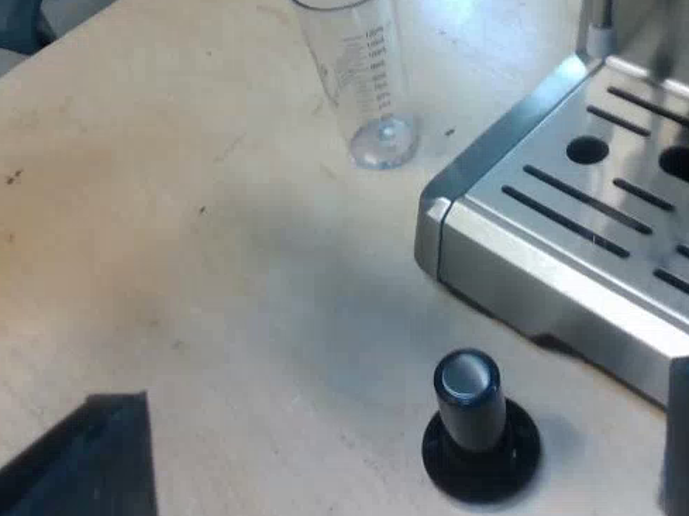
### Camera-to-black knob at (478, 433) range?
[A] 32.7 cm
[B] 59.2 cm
[A] 32.7 cm

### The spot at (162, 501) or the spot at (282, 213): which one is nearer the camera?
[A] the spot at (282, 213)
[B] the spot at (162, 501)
[B] the spot at (162, 501)

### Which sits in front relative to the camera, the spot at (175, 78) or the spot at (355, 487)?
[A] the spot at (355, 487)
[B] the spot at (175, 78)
[A] the spot at (355, 487)

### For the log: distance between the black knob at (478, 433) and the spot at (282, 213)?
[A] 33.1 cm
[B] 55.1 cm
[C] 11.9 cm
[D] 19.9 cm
[D] 19.9 cm

